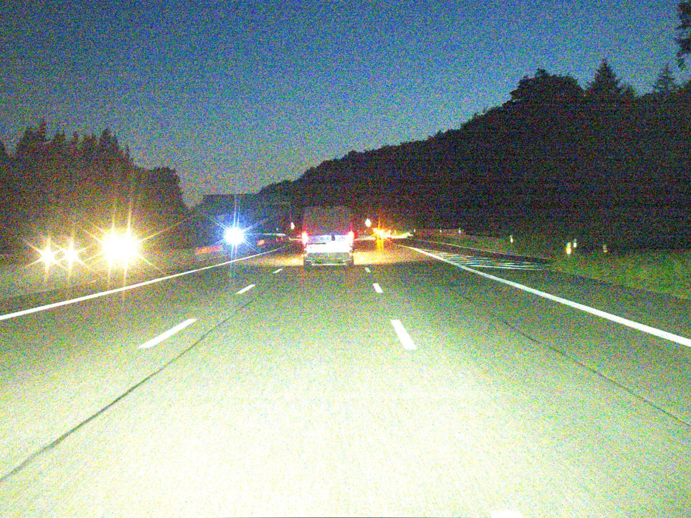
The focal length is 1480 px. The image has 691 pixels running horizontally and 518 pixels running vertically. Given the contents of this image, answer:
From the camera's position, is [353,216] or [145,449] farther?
[353,216]

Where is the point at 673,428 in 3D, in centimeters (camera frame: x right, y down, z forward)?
(266, 137, 1204)

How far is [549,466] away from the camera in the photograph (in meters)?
10.0

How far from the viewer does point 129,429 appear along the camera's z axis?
11.7 metres

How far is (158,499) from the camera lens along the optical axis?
28.5 ft

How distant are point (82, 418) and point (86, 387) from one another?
2.51 metres

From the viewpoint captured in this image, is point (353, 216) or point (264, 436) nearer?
point (264, 436)

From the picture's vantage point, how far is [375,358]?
18.4 m

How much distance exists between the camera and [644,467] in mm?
10042

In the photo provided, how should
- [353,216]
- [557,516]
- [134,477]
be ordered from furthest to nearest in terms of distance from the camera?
[353,216] > [134,477] > [557,516]

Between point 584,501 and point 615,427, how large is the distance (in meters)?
3.51

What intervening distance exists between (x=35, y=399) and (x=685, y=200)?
218ft

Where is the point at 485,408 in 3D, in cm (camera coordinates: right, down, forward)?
(127, 134, 1339)

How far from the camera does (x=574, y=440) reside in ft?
37.3

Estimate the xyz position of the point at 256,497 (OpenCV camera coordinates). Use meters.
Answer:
(-0.53, 1.41, 8.79)

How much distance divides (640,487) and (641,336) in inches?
528

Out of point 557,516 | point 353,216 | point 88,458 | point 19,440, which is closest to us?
point 557,516

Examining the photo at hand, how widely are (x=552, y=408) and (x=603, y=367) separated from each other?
402cm

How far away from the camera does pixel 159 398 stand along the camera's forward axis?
45.9ft

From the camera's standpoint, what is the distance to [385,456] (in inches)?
412

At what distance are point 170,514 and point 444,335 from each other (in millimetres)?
14581

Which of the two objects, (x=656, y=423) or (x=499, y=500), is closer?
(x=499, y=500)

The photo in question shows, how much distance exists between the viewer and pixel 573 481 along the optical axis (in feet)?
31.0
